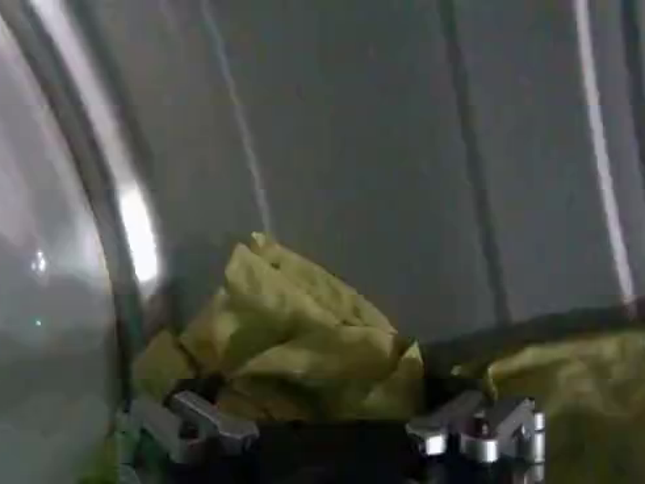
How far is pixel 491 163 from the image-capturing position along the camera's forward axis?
0.502 feet

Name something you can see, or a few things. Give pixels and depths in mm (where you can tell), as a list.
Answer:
- clothes [293, 336]
- grey ribbed drum wall [424, 158]: 157 mm

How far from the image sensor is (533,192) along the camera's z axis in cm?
15.3

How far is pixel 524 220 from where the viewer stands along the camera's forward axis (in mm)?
155

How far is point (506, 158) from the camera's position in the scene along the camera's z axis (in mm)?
152

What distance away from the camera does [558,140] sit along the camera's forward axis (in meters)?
0.147
